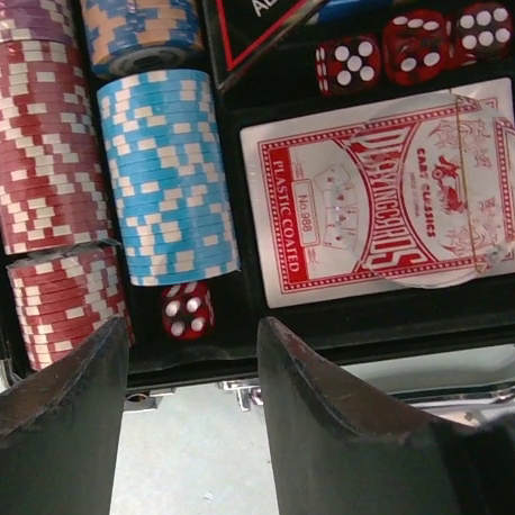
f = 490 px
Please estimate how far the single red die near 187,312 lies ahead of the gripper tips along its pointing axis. Estimated 1.8 cm.
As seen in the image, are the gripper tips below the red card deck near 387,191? Yes.
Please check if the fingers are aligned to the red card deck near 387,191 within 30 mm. No.
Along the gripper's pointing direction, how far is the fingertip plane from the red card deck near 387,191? 4.3 cm more.
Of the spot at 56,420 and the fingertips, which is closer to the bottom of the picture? The spot at 56,420 is nearer the bottom of the picture than the fingertips.
